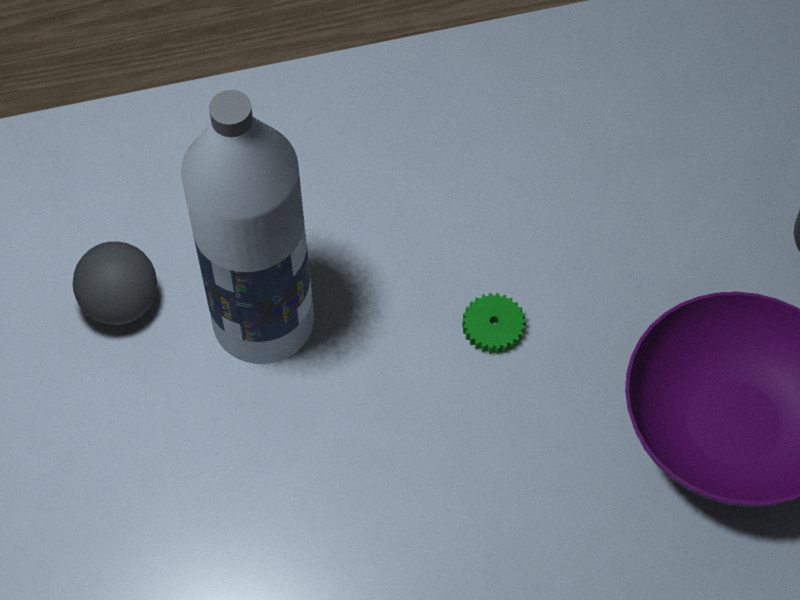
Let me know the depth of the bottle located at (x=249, y=232). Give it in m. Tell me briefly. Around 1.28 m.
What's the z-distance of pixel (x=214, y=268) from the camera? Give it in m. Tell me briefly. Roughly 1.34 m from the viewpoint.
From where this photo was taken, how far away is pixel (x=702, y=453)? Give it in m. Answer in a sentence. Pixel (x=702, y=453) sits about 1.41 m away.
How far away does the ball located at (x=114, y=283) sit from the point where this was shot? Give it in m. Answer in a sentence. The depth is 1.43 m.
Determine the distance from the bottle located at (x=249, y=232) to the ball located at (x=114, y=283). Give it in m. Tell me briefly. Around 0.20 m.
What's the camera's distance to the bowl located at (x=722, y=397)? Give it in m. Answer in a sentence. The camera is 1.44 m from the bowl located at (x=722, y=397).
Please tell me whether pixel (x=202, y=262) or pixel (x=555, y=126) is farther from the camera. Tell me briefly. pixel (x=555, y=126)
i need the depth for pixel (x=278, y=70)
Give it in m. Answer in a sentence. That's 1.62 m.
